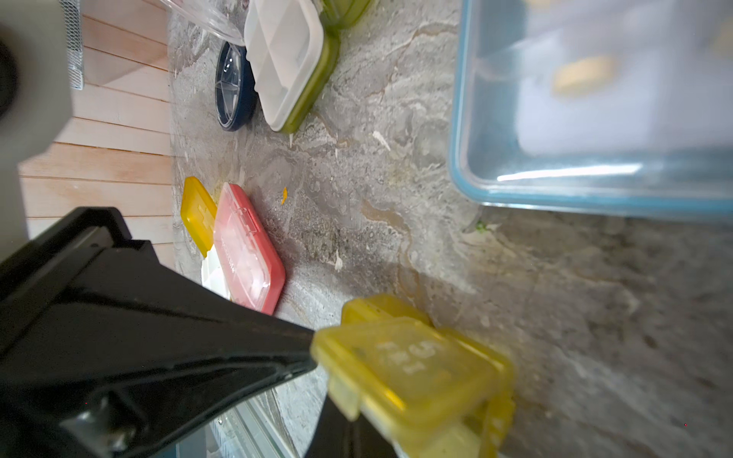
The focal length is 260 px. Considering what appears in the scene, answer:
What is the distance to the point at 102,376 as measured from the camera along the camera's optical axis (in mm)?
67

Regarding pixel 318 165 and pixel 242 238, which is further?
pixel 242 238

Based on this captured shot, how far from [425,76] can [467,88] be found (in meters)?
0.038

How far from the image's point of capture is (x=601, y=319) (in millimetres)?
67

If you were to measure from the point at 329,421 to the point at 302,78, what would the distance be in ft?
0.481

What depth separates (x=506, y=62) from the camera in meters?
0.068

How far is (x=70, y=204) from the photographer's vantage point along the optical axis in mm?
510

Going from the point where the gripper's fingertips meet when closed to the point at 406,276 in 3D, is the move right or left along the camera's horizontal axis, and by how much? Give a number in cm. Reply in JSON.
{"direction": "right", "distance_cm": 2.3}

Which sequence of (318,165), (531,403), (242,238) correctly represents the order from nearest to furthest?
(531,403), (318,165), (242,238)

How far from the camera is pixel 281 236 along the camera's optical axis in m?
0.197

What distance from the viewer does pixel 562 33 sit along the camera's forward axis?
6.3 centimetres

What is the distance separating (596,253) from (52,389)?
146mm

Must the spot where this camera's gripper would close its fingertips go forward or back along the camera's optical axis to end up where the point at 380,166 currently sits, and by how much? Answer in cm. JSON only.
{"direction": "forward", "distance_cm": 2.6}

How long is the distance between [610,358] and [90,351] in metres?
0.136

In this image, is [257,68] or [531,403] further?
[257,68]

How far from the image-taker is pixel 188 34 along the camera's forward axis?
0.401m

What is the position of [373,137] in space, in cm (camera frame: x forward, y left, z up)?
(12.4, -1.1, 4.0)

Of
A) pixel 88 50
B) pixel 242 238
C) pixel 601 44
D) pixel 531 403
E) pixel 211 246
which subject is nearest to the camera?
pixel 601 44

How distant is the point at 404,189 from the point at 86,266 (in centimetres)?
11.7

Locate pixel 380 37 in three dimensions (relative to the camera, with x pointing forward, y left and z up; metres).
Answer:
(0.119, -0.013, 0.081)

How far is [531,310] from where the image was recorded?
78 millimetres

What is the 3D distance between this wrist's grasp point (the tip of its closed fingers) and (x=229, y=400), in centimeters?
5.0

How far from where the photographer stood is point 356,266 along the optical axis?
0.136 meters

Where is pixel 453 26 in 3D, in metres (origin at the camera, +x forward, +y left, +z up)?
(0.093, -0.037, 0.068)

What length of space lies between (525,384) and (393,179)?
0.273ft

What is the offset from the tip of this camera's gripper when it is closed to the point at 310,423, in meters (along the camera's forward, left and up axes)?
(0.079, 0.029, -0.075)

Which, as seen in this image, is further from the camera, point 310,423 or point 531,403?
point 310,423
